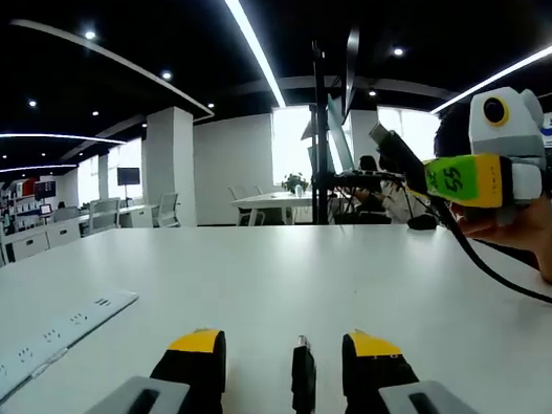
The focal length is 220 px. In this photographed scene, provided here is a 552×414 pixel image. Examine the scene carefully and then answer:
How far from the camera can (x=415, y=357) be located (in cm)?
9.9

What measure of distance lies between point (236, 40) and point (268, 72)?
0.69 metres

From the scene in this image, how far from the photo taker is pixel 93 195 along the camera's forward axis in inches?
213.47

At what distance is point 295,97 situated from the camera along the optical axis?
171.25 inches

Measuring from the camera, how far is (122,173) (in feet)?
11.17

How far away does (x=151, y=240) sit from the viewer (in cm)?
50.1

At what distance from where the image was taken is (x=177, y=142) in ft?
12.12

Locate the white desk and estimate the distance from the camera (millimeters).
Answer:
(242, 284), 248 millimeters

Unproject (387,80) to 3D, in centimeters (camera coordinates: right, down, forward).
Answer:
(195.0, -233.0, 312.9)

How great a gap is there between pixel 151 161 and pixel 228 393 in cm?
444.2

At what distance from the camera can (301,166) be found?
4760mm

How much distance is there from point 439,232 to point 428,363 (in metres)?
0.45

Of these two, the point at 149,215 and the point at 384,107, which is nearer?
the point at 149,215

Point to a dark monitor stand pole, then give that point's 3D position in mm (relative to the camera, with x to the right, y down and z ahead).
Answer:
[321, 127], at (154, -279, 725)

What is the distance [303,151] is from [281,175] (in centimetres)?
72.1

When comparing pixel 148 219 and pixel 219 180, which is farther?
pixel 219 180

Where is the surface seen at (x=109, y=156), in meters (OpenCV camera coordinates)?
(-5.209, -1.712, 5.360)

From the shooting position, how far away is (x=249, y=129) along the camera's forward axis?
484.0 centimetres

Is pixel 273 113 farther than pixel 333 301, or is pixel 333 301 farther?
pixel 273 113

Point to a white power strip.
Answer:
[53,331]

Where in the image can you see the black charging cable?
[302,373]
